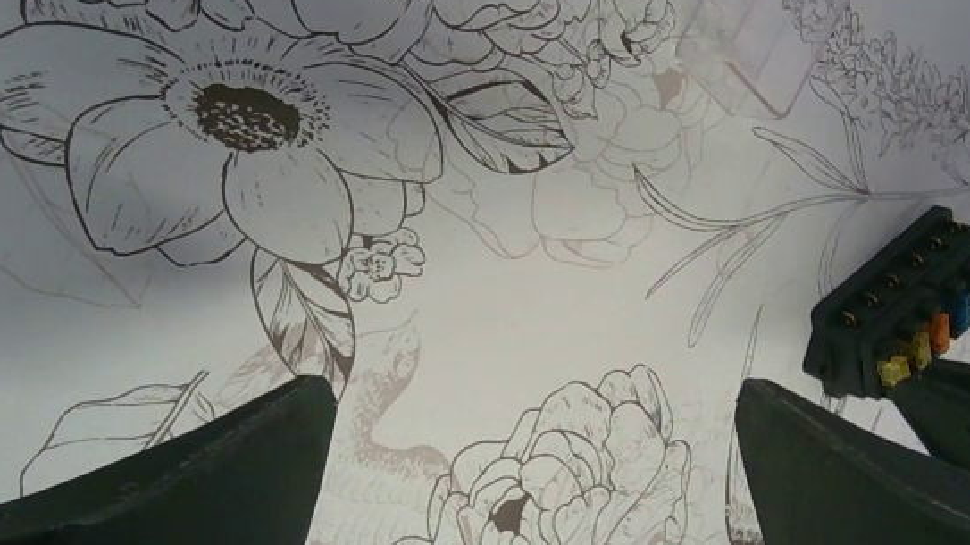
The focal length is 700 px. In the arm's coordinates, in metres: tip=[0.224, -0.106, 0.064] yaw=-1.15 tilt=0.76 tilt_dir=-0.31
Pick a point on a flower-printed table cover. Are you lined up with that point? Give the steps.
Flower-printed table cover: at (370, 133)
Where the gripper would land, going straight down: (402, 308)
Gap right in the picture ≈ -0.006 m
Gap up in the picture ≈ 0.050 m
Picture right, in the arm's axes = (cos(yaw), sin(yaw)) = (cos(-1.15), sin(-1.15)) = (0.408, -0.913)
Picture up, in the arm's axes = (-sin(yaw), cos(yaw)) = (0.913, 0.408)
Move = gap right × picture right + gap up × picture up = -0.006 × (0.408, -0.913) + 0.050 × (0.913, 0.408) = (0.043, 0.026) m
New position = tip + move = (0.224, -0.106) + (0.043, 0.026) = (0.267, -0.080) m
Length of the move = √(0.043² + 0.026²) = 0.050 m
Lined up (within 0.02 m)? 0.050 ≥ 0.02, so no
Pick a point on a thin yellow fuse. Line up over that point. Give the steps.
Thin yellow fuse: at (894, 370)
Where the gripper would land, going straight down: (402, 308)
Gap right in the picture ≈ 0.194 m
Gap up in the picture ≈ -0.053 m
Picture right, in the arm's axes = (cos(yaw), sin(yaw)) = (cos(-1.15), sin(-1.15)) = (0.408, -0.913)
Picture up, in the arm's axes = (-sin(yaw), cos(yaw)) = (0.913, 0.408)
Move = gap right × picture right + gap up × picture up = 0.194 × (0.408, -0.913) + (-0.053) × (0.913, 0.408) = (0.031, -0.199) m
New position = tip + move = (0.224, -0.106) + (0.031, -0.199) = (0.255, -0.305) m
Length of the move = √(0.031² + (-0.199)²) = 0.201 m
Lined up before the move (within 0.02 m)? 0.201 ≥ 0.02, so no
